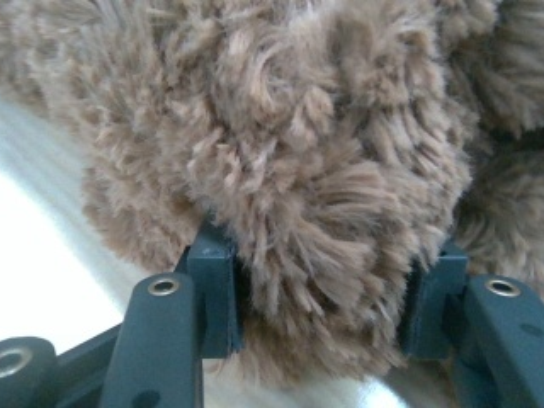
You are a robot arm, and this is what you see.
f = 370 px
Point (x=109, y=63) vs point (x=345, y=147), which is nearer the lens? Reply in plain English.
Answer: Of point (x=109, y=63) and point (x=345, y=147), nearest the camera position is point (x=345, y=147).
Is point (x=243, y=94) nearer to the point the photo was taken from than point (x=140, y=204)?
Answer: yes
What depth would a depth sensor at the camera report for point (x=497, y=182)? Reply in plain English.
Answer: Point (x=497, y=182) is at a depth of 8.4 centimeters.
